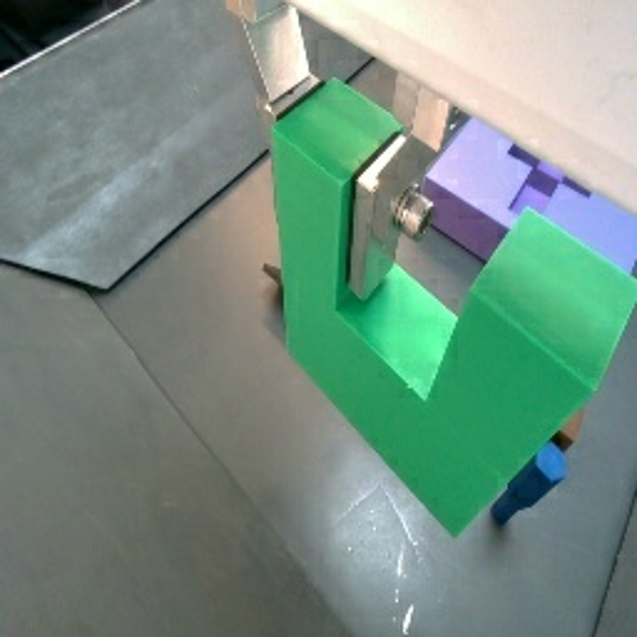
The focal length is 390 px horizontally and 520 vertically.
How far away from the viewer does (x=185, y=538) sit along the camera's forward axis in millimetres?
297

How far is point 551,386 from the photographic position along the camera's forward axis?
3.55 inches

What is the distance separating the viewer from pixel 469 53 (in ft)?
0.21

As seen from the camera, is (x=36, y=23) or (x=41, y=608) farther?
(x=36, y=23)

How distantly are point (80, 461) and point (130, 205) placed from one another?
11.14 inches

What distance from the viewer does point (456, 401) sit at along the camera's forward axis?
0.12m

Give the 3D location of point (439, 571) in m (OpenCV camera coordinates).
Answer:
(0.112, 0.166, 0.337)

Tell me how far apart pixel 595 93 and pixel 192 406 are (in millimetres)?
408

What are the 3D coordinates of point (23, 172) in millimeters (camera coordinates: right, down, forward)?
(-334, -126, 446)

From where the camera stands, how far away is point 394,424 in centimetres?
15.4

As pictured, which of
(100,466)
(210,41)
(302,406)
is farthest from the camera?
(210,41)

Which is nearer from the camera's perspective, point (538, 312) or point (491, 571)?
point (538, 312)

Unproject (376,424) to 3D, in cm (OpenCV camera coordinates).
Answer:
(2.8, 3.4, 16.4)

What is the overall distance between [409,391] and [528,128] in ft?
0.27

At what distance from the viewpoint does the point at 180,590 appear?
0.27 meters

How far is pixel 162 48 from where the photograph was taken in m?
0.53

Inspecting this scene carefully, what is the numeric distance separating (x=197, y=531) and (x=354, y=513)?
14.2 centimetres

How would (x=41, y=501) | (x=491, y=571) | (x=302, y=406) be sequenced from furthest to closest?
(x=302, y=406), (x=491, y=571), (x=41, y=501)

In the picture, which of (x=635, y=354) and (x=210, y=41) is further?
(x=210, y=41)

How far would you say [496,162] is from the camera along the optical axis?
0.50 meters

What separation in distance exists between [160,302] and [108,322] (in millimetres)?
61

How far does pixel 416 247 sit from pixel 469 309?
1.401ft

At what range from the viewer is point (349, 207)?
0.393 ft
